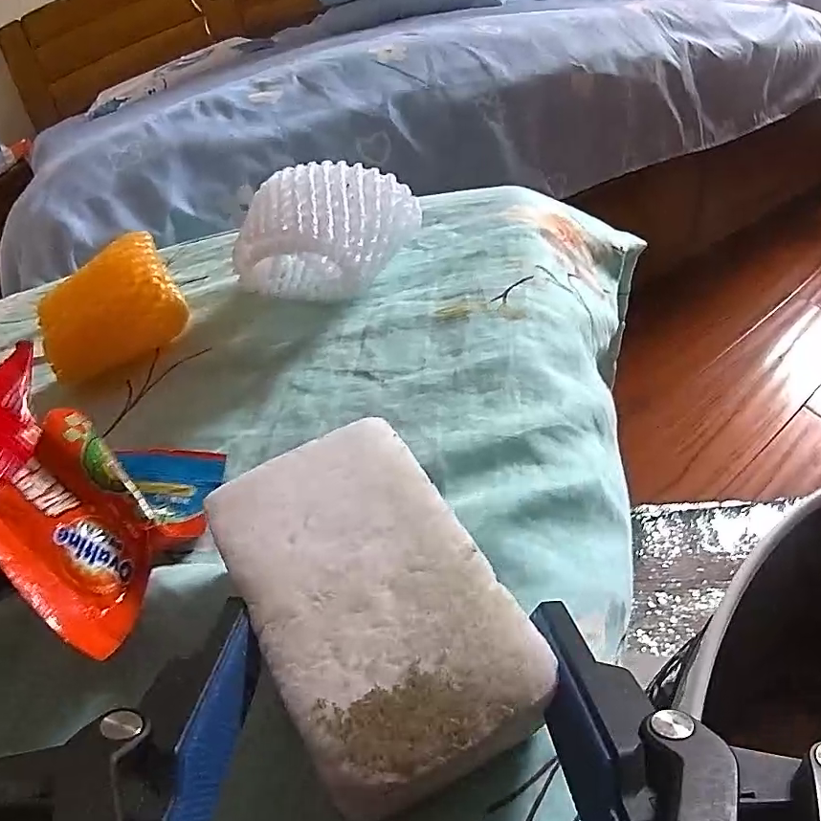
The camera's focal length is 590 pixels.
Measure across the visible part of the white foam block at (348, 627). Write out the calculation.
Physical size: about 4.5 cm
Edge pixels: (269, 669), (485, 557)
Size in pixels = sqrt((485 - 269)^2 + (669 - 557)^2) = 243 px
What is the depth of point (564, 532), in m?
0.154
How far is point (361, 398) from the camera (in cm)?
20.7
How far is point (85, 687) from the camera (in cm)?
14.9
